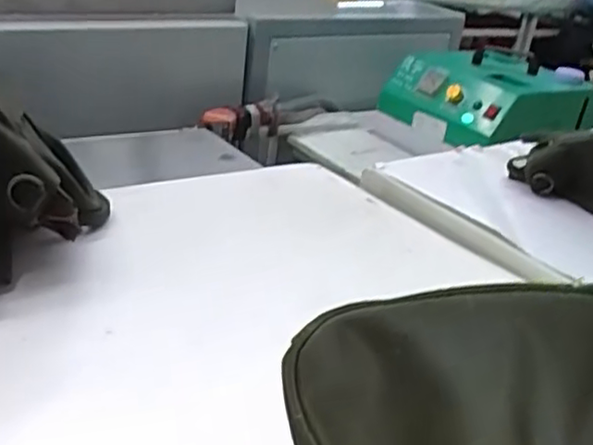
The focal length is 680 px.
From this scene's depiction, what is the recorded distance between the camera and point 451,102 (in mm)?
1360

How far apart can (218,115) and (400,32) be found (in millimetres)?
716

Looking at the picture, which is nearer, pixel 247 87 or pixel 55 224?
pixel 55 224

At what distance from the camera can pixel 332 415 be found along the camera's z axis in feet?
0.68

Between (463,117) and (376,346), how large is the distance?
1156 millimetres

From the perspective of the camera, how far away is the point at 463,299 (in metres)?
0.21

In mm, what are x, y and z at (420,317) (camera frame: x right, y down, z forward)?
(38, 30, 212)

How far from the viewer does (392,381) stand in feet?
0.69

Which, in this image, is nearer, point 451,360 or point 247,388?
point 451,360

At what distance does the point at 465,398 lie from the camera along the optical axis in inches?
8.32

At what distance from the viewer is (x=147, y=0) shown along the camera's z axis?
4.253 ft

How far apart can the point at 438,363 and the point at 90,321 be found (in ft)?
1.21

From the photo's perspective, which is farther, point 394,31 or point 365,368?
point 394,31

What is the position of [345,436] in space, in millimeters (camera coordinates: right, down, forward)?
(15, 65, 209)

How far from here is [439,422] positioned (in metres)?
0.21

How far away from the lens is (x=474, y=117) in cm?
130.5

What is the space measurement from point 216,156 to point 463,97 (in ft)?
2.04

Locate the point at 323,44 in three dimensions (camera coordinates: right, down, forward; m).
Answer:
(0.062, -0.409, 1.565)

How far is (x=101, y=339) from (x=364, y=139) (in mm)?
1032

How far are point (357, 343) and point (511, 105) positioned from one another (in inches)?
46.75

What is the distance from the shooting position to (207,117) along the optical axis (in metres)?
1.23

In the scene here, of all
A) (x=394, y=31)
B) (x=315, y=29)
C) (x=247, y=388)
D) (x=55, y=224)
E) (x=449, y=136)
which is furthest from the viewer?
(x=394, y=31)

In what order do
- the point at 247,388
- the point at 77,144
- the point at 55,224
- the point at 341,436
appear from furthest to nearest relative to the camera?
the point at 77,144 > the point at 247,388 > the point at 55,224 > the point at 341,436
